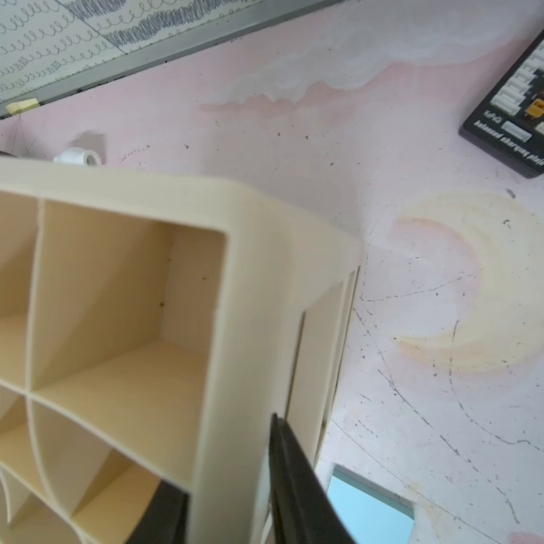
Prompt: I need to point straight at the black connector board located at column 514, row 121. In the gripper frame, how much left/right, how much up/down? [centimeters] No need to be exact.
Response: Right by 22 cm, up by 8 cm

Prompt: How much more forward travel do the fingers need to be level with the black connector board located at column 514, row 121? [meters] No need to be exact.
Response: 0.20 m

